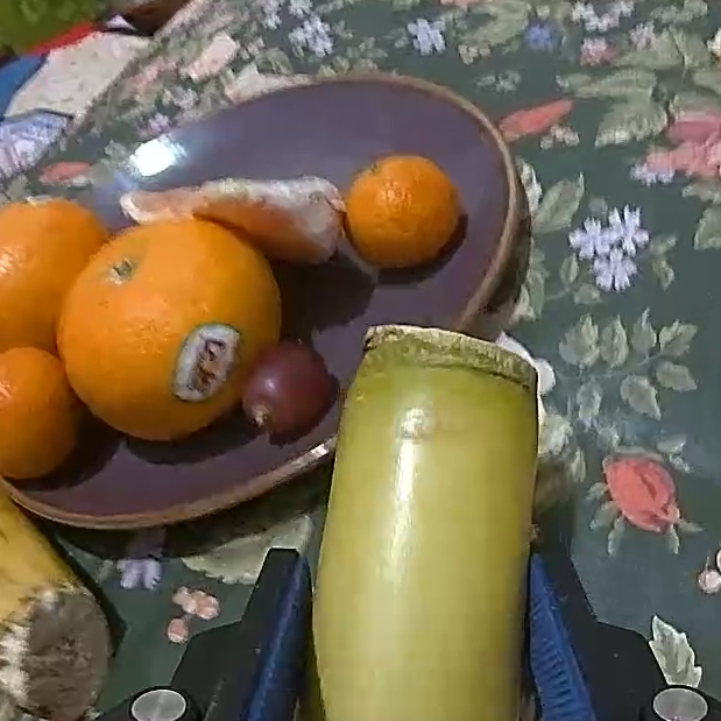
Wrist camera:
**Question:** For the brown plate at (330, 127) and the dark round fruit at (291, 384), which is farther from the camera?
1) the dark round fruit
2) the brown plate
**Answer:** 2) the brown plate

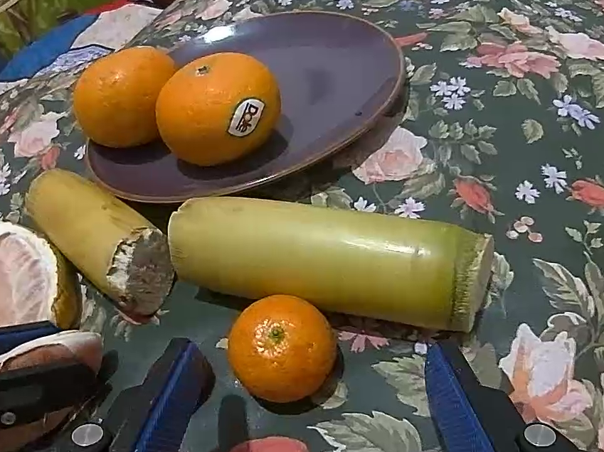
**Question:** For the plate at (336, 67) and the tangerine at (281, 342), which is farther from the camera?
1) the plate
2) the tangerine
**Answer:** 1) the plate

